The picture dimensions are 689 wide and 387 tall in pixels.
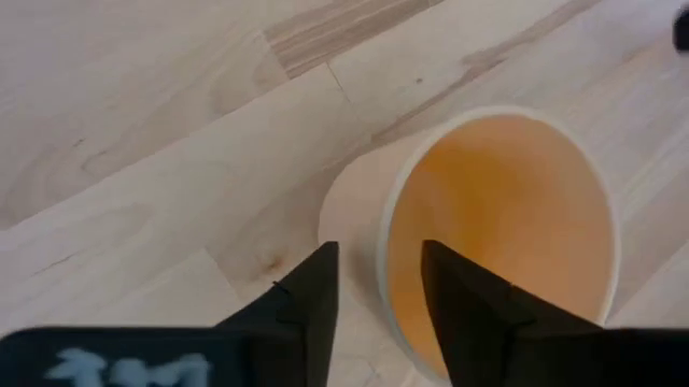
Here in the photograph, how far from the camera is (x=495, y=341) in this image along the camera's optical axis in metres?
0.063

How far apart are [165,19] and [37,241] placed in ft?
0.352

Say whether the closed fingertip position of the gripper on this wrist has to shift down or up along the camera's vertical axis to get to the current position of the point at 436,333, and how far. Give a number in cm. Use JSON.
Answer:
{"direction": "down", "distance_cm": 1.8}

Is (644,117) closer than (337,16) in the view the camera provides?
No

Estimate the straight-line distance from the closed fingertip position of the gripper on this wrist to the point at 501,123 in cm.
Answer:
5.6

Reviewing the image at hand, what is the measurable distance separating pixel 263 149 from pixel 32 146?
0.297ft

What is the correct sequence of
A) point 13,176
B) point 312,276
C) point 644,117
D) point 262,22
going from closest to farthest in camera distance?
point 312,276, point 13,176, point 262,22, point 644,117

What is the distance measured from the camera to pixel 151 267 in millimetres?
151

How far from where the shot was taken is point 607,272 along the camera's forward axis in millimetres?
110

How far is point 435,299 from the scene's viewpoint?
9.2 cm

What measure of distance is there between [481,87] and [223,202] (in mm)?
160

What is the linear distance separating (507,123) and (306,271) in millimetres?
77

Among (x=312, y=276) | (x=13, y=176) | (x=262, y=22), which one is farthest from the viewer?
(x=262, y=22)

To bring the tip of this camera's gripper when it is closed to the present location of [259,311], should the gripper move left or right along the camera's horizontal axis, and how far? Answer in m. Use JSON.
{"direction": "left", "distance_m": 0.026}

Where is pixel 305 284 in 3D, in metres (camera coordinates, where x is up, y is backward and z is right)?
(-0.019, -0.074, -0.009)

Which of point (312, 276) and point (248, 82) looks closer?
point (312, 276)

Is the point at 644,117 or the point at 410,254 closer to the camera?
the point at 410,254

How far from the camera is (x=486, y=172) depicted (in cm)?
14.2

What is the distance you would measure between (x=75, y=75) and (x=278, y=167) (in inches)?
3.58

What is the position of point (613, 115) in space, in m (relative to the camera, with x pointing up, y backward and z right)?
(0.056, -0.240, 0.186)

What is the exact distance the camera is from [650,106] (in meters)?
0.252

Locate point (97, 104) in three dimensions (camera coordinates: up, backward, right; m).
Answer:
(0.038, -0.146, -0.105)

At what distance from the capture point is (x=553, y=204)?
12.4 cm

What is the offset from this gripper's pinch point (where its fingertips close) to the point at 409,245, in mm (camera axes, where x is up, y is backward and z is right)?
(-6, -62, 21)

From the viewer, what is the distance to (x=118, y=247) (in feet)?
0.483

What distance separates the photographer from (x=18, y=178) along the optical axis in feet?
0.449
